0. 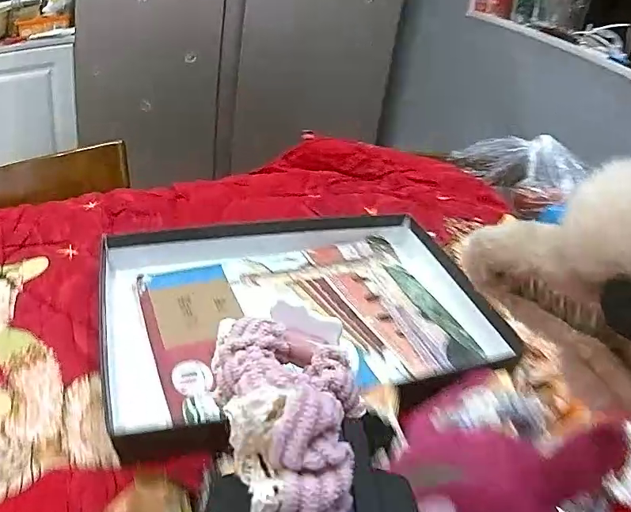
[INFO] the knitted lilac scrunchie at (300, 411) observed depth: 92 millimeters
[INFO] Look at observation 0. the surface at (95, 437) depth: 281 millimeters
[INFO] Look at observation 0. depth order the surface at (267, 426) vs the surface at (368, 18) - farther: the surface at (368, 18)
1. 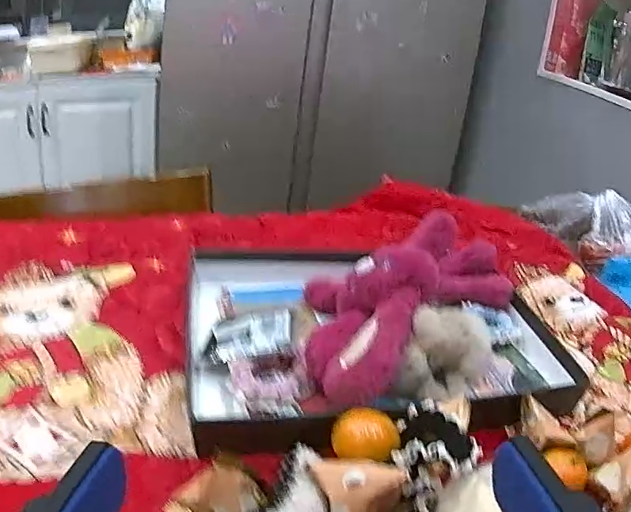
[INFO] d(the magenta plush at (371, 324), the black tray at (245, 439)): 120 millimeters
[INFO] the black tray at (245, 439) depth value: 284 millimeters
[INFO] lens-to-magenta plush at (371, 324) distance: 340 millimeters
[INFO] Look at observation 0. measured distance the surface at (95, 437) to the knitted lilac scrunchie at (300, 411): 253 millimeters
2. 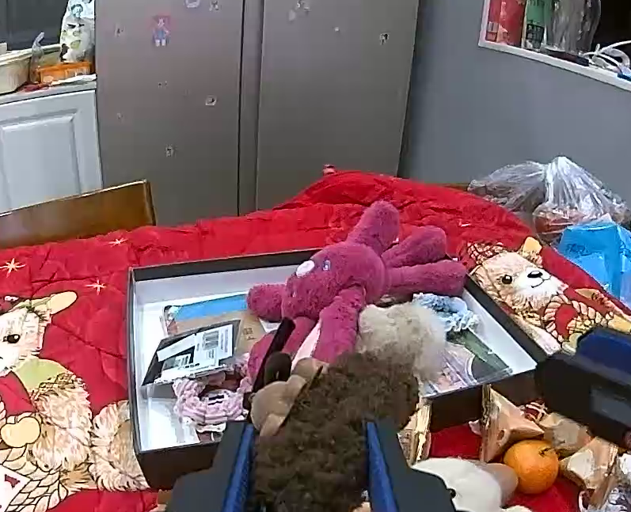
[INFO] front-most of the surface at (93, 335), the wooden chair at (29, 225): the surface at (93, 335)
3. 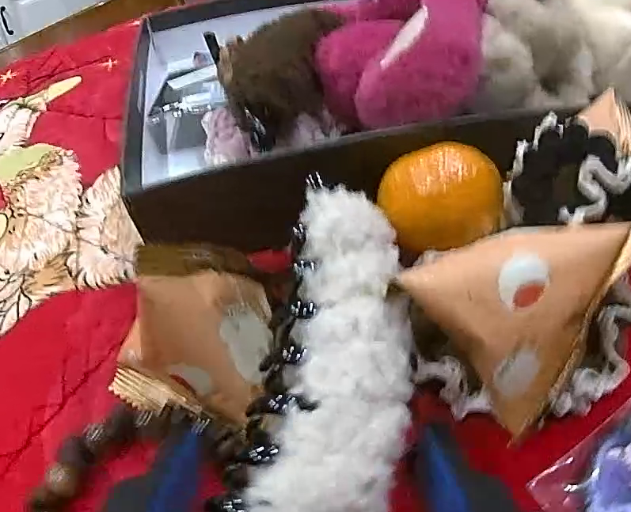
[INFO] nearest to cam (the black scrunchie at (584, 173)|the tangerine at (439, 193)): the black scrunchie
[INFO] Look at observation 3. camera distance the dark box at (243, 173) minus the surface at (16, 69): -227 millimeters
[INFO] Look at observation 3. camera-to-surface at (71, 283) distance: 169 millimeters
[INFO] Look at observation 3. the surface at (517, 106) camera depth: 191 millimeters
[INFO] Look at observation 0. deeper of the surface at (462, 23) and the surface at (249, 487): the surface at (462, 23)
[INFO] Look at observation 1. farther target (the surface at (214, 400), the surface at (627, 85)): the surface at (627, 85)
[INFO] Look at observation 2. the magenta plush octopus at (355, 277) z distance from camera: 361 millimeters
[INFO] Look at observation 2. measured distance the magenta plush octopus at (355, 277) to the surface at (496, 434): 153 millimeters
